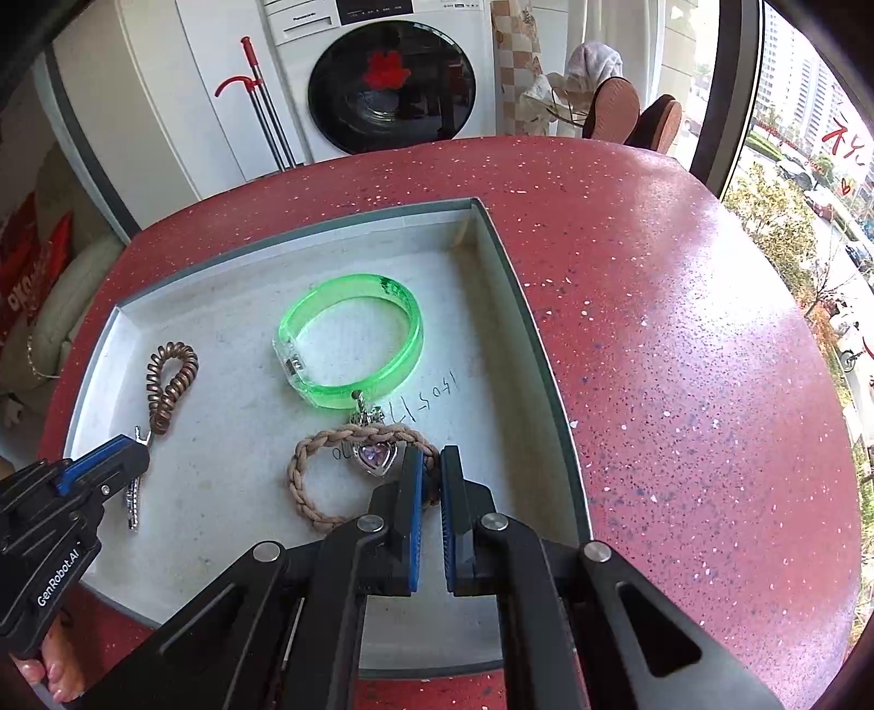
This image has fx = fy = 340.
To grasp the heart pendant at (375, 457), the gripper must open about 0.6 inches.
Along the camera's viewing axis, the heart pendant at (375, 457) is 5.2 inches out.
